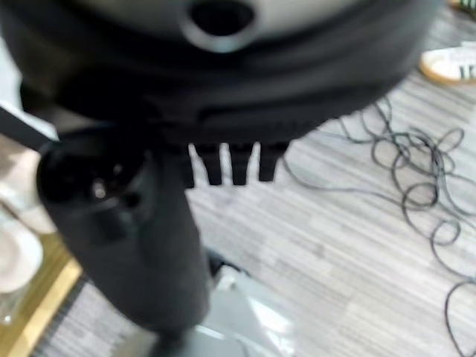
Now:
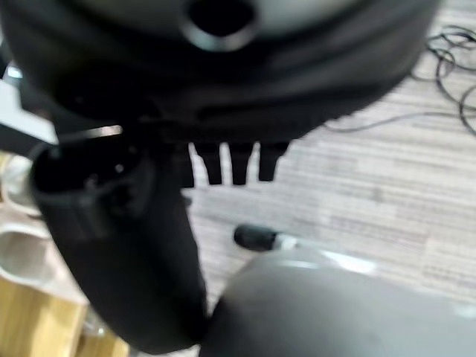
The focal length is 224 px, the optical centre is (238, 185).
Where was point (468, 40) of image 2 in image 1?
[425, 145]
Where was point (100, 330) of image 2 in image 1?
[7, 318]
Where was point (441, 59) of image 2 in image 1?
[400, 153]
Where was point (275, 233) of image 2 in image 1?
[223, 263]
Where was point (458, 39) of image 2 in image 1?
[418, 141]
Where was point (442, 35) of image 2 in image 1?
[407, 134]
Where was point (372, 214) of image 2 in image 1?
[312, 267]
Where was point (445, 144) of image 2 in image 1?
[384, 224]
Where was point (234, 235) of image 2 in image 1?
hidden
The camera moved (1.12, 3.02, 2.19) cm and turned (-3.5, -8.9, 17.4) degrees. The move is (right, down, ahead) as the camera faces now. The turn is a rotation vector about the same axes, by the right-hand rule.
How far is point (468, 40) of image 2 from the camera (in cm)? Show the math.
Same point in image 1: (425, 145)
Lens distortion: too large to triangulate
Depth ≈ 53.7 cm
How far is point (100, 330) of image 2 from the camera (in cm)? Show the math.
Same point in image 1: (7, 318)
Lens distortion: too large to triangulate
Depth ≈ 49.2 cm
